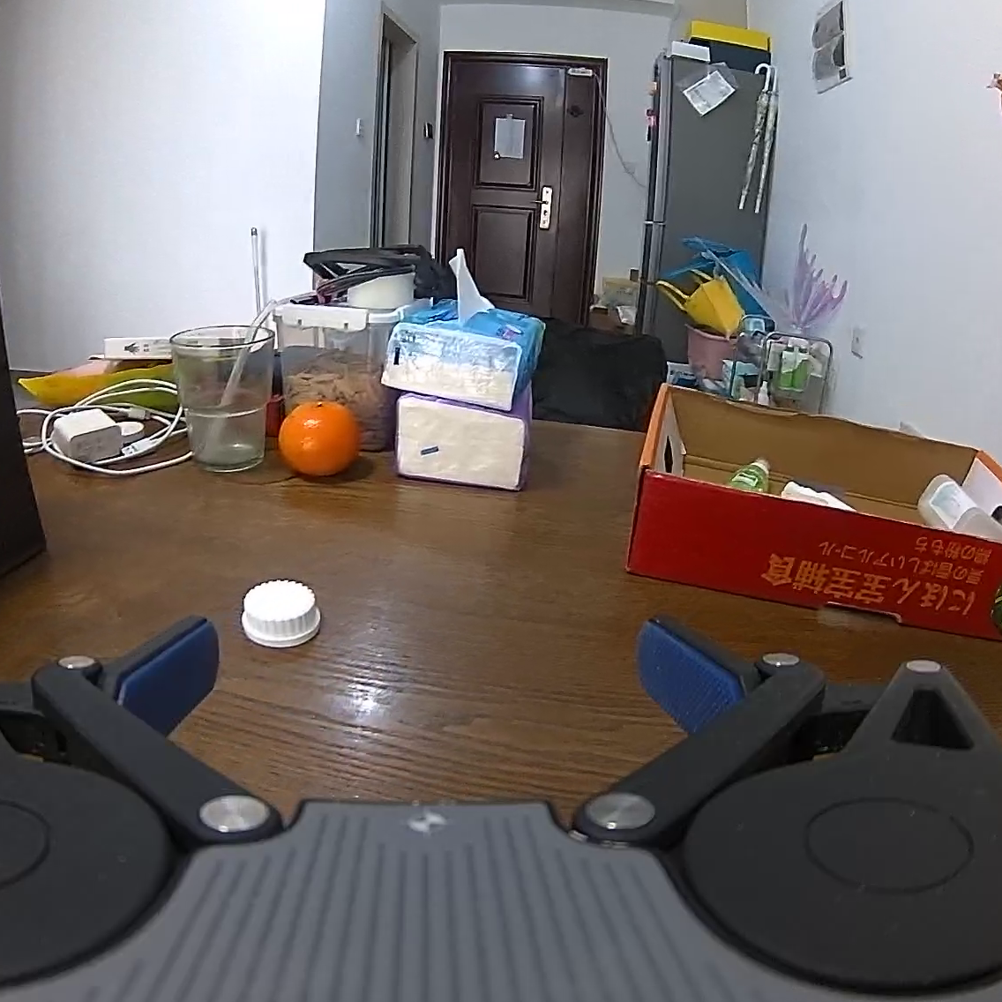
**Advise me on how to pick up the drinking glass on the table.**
Grip it gently and keep it upright.

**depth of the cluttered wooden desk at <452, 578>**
Approximately 400 mm.

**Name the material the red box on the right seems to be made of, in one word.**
Cardboard

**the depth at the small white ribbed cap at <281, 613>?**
Approximately 329 mm.

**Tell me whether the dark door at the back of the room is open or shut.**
The door is shut.

